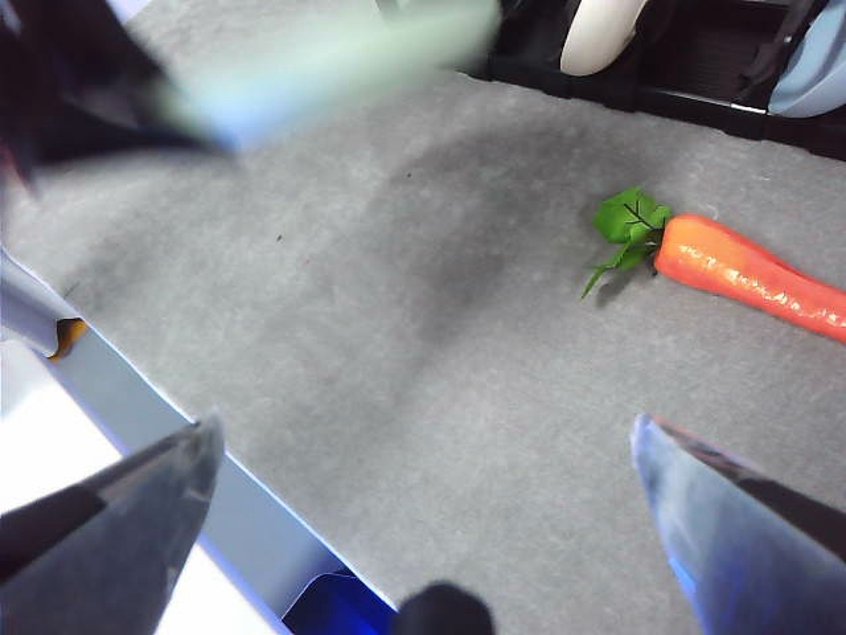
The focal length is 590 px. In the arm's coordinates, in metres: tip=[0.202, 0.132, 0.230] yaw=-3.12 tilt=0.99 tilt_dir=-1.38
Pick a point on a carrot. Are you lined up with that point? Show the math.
Carrot: pixel (697, 252)
Spot straight below the gripper: (534, 596)
Offset right in the picture ≈ 0.114 m
Offset up in the picture ≈ 0.172 m
Picture right, in the arm's axes = (cos(yaw), sin(yaw)) = (cos(-3.12), sin(-3.12)) = (-1.000, -0.022)
Picture up, in the arm's axes = (-sin(yaw), cos(yaw)) = (0.022, -1.000)
Move = offset right × picture right + offset up × picture up = 0.114 × (-1.000, -0.022) + 0.172 × (0.022, -1.000) = (-0.110, -0.175) m
Goal = tip + move = (0.202, 0.132) + (-0.110, -0.175) = (0.092, -0.043) m
Length of the move = √((-0.110)² + (-0.175)²) = 0.207 m
Lined up (within 0.02 m)? 0.207 ≥ 0.02, so no
